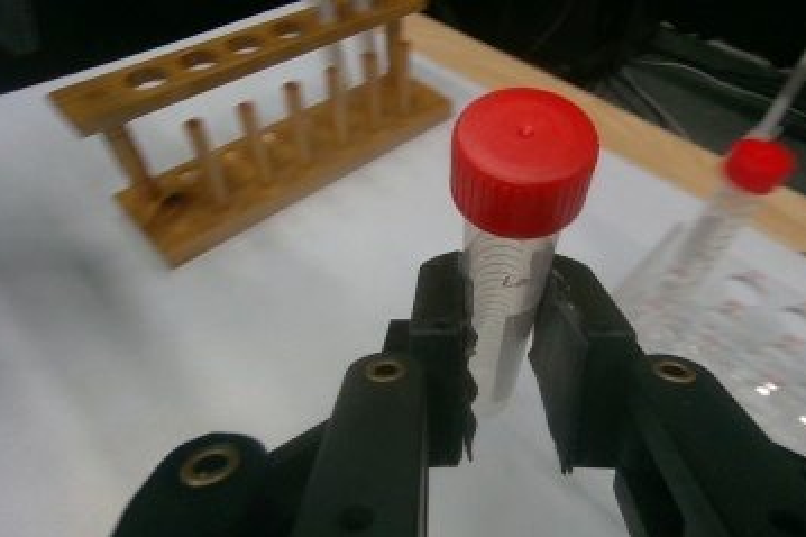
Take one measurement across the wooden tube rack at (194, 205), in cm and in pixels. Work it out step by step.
Real size ≈ 10.6 cm
Edge pixels: (233, 34), (289, 205)
Size in pixels = sqrt((289 - 233)^2 + (205 - 34)^2) = 180 px
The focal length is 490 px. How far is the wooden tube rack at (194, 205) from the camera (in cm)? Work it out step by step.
Distance from the camera = focal length * real size / size in pixels = 490 * 10.6 / 180 = 28.9 cm
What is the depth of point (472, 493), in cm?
21.7
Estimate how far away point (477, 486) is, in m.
0.22
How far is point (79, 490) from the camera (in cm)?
20.6
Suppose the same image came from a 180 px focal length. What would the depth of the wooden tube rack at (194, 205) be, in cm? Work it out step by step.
Distance from the camera = focal length * real size / size in pixels = 180 * 10.6 / 180 = 10.6 cm
